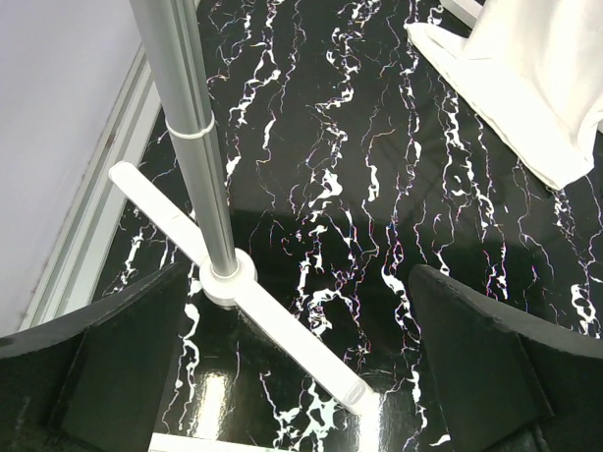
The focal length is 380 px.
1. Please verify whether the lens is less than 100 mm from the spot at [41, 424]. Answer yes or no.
Yes
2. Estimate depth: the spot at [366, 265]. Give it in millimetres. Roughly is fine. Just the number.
433
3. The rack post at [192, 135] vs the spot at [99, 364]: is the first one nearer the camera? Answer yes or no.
No
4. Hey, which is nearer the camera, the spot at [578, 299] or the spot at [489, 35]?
spot at [578, 299]
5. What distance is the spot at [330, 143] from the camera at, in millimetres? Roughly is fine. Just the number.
500
